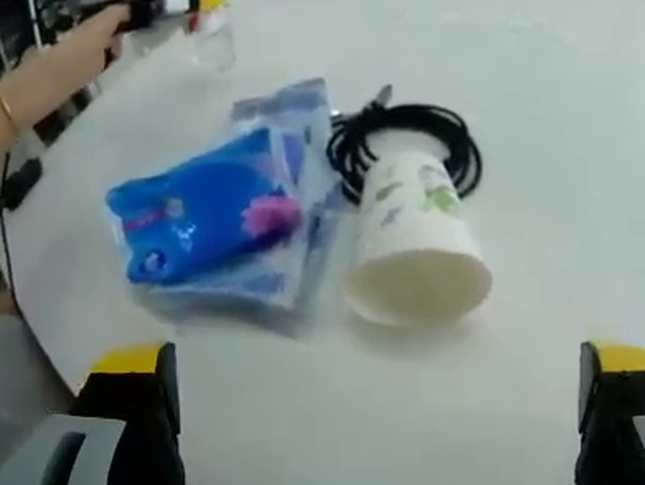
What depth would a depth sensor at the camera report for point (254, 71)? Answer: 39.5 centimetres
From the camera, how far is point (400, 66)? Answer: 33.0 centimetres
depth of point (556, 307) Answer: 16.4 centimetres
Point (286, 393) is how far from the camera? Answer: 18.1 centimetres
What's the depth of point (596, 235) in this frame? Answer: 17.7 centimetres
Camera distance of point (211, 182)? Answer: 22.7 centimetres
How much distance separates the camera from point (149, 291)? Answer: 24.3 centimetres
